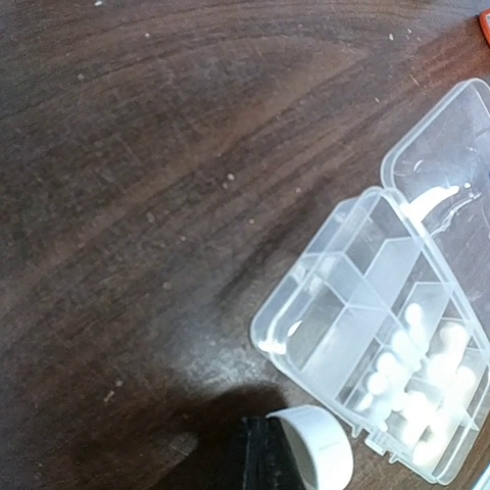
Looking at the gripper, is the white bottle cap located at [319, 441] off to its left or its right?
right
